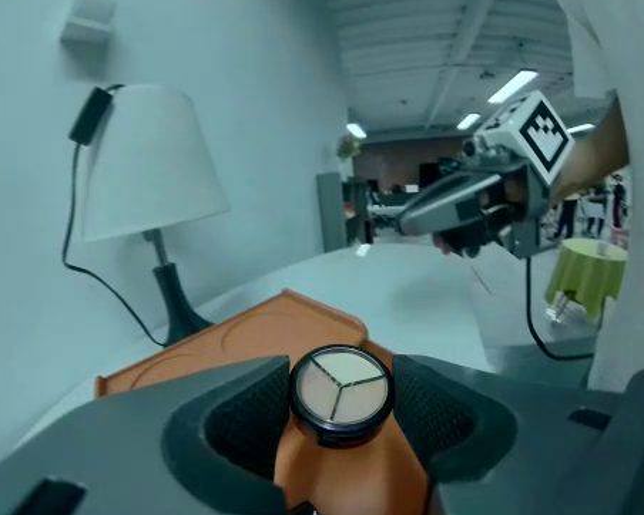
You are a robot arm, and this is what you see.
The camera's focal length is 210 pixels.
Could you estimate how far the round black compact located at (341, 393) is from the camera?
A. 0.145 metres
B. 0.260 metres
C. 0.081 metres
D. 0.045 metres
C

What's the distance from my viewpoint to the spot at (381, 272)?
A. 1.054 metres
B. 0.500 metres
B

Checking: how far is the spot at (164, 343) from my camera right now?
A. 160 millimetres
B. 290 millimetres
B

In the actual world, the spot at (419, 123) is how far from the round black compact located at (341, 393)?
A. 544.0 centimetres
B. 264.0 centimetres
A

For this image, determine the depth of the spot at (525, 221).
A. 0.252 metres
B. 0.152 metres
B

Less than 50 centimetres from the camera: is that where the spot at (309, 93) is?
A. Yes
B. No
B

